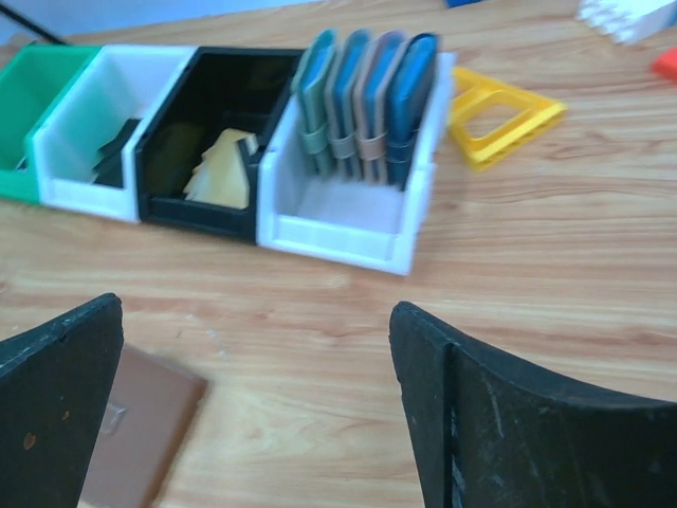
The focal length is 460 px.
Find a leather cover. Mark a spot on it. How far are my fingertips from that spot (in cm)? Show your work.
Where the fingertips would meet: pixel (254, 306), depth ≈ 14.9 cm
Leather cover: pixel (312, 71), depth ≈ 35.2 cm
Forward = object depth - fingertip depth = 35.2 - 14.9 = 20.3 cm
Right of the fingertips ≈ 3.7 cm
Down from the fingertips ≈ -15.8 cm
Distance = sqrt(forward^2 + right^2 + down^2) = sqrt(20.3^2 + 3.7^2 + (-15.8)^2) = 26.0 cm
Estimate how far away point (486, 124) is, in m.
0.415
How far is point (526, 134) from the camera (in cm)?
39.3
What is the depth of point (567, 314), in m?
0.315
